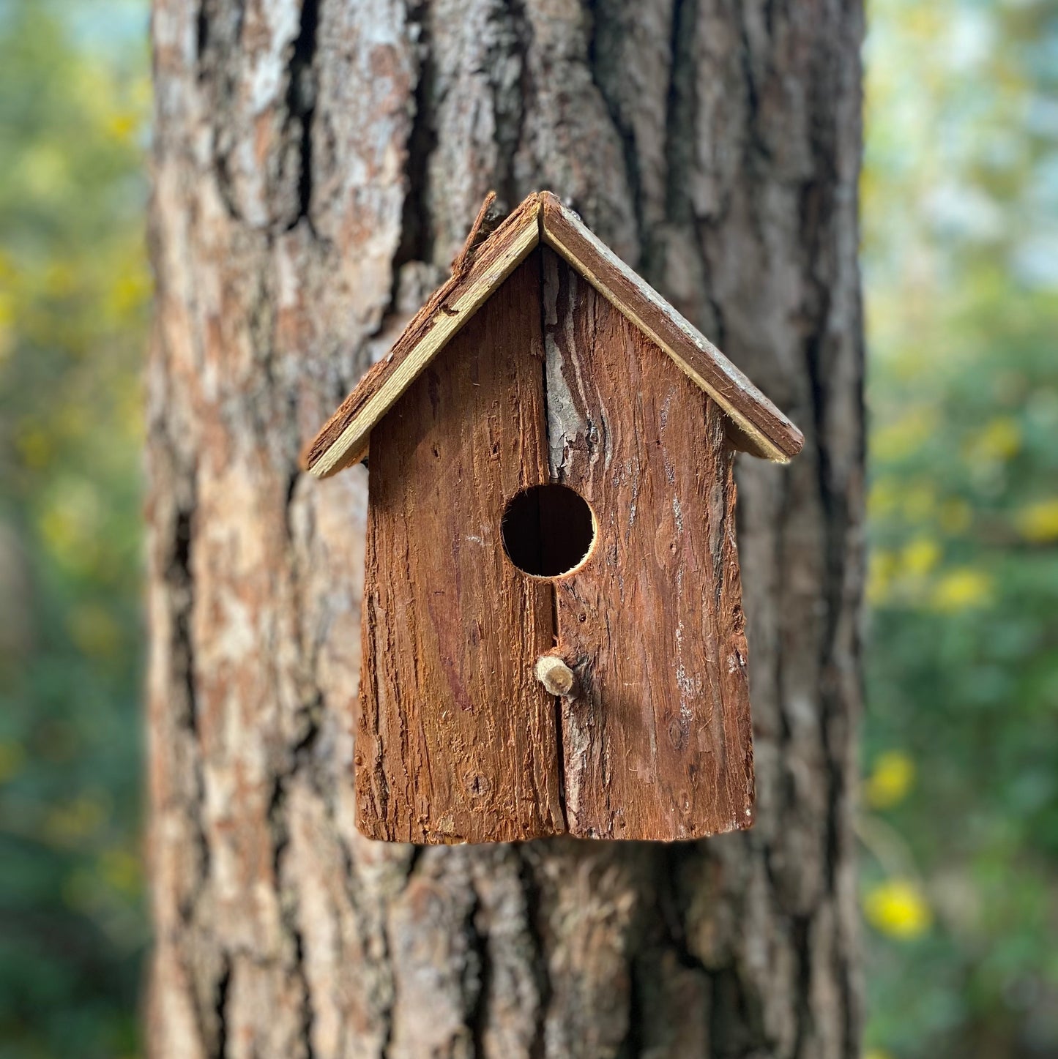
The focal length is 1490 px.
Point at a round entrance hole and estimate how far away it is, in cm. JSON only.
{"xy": [548, 530], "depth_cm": 52.8}
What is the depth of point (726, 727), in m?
0.467
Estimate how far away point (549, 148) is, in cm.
55.3
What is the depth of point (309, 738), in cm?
58.7
